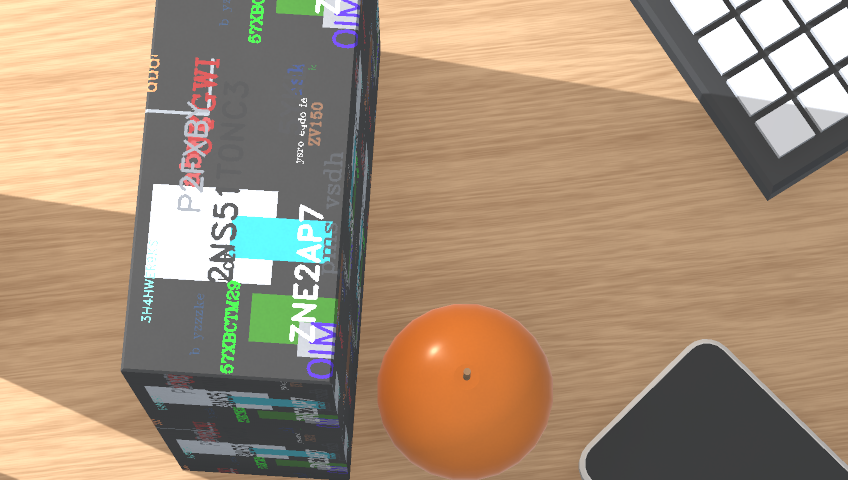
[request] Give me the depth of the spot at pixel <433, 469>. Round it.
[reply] 86cm
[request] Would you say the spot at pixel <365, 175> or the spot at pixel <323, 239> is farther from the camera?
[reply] the spot at pixel <365, 175>
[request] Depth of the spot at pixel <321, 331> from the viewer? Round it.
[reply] 71cm
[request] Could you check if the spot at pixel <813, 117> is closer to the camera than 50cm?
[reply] no
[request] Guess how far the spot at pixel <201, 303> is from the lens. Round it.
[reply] 71cm
